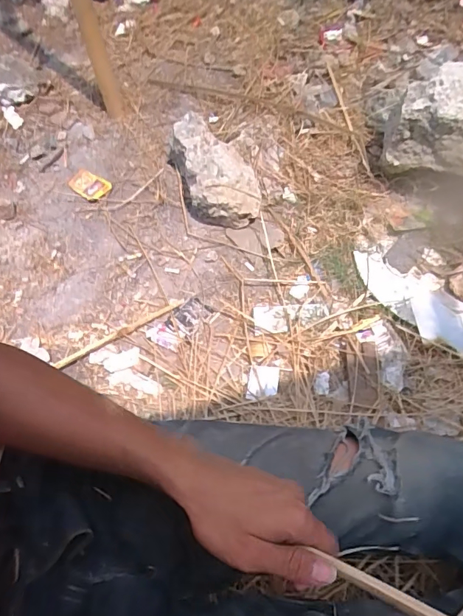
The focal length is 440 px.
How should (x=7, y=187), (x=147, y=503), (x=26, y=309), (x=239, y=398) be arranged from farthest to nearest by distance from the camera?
(x=7, y=187) → (x=26, y=309) → (x=239, y=398) → (x=147, y=503)

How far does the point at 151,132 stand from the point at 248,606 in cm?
106.5

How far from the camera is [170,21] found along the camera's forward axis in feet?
4.532

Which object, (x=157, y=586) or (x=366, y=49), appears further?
(x=366, y=49)

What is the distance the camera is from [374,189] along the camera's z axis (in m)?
1.038

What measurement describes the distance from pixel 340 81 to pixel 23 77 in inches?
33.12

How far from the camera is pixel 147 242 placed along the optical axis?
39.92 inches

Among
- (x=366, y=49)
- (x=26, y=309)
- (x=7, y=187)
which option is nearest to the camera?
(x=26, y=309)

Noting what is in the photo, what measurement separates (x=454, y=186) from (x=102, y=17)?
111.9 cm

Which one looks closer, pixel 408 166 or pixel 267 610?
pixel 267 610

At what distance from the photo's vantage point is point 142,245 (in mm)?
1010

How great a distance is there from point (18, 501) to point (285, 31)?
4.559 ft

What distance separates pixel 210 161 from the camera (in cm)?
101.2

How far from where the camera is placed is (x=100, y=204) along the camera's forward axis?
3.465ft

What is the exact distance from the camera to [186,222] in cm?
105.2

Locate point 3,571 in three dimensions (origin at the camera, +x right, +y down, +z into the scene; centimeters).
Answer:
(-18.2, 21.1, 35.6)

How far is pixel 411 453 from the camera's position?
469 millimetres

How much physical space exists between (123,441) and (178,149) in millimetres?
863

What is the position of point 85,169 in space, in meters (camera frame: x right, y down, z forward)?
(-0.370, -0.352, 1.121)

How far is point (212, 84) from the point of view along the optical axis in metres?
1.254

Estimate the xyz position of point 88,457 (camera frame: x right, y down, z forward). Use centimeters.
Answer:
(-11.9, 12.6, 37.2)

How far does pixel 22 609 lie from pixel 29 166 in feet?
3.317

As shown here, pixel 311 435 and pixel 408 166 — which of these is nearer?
pixel 311 435
